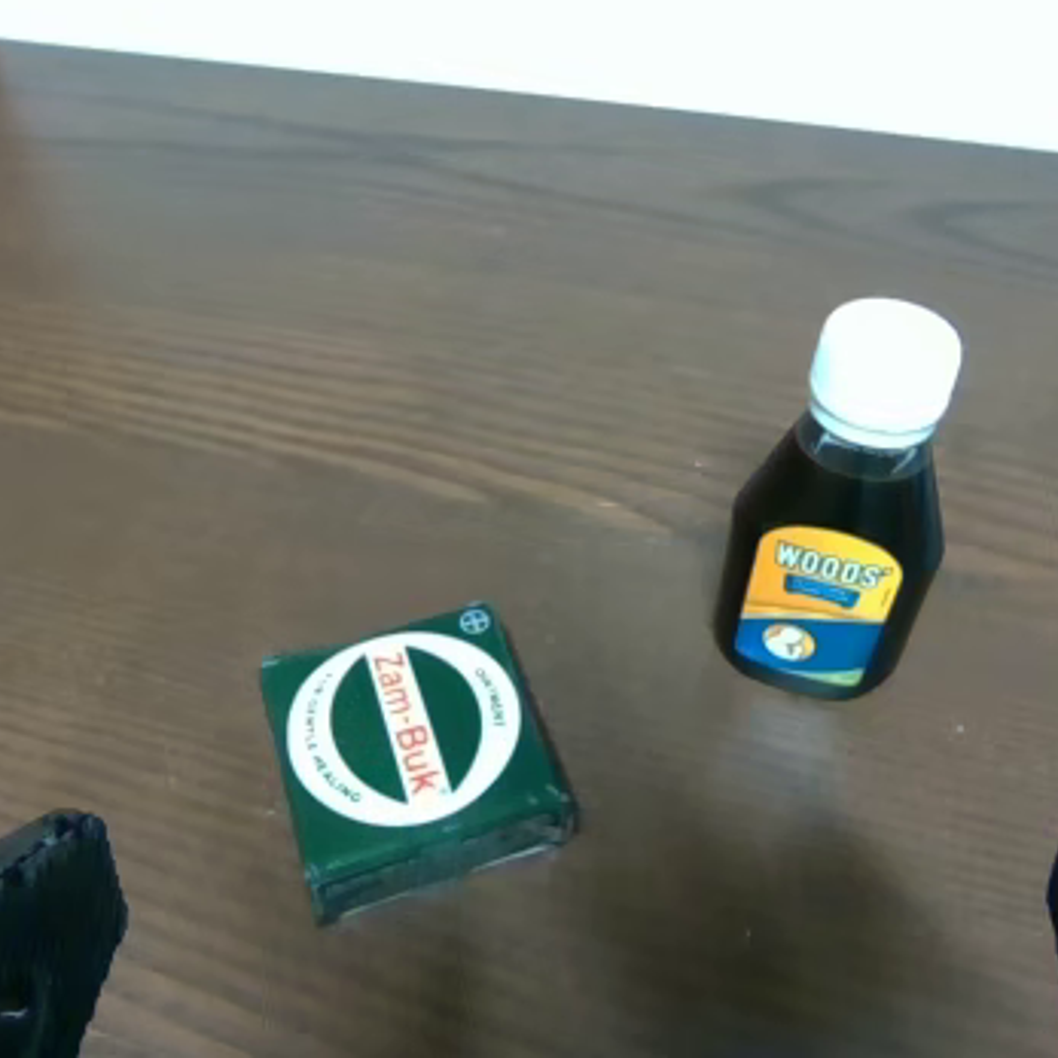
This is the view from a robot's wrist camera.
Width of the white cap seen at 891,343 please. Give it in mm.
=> The white cap seen at 891,343: about 29 mm.
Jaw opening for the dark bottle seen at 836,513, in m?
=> Just about 0.045 m.
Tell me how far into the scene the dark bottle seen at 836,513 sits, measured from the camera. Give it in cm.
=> Roughly 23.6 cm from the viewpoint.
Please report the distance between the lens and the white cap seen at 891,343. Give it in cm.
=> The depth is 21.5 cm.
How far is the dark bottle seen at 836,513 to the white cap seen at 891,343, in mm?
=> Around 43 mm, point to point.
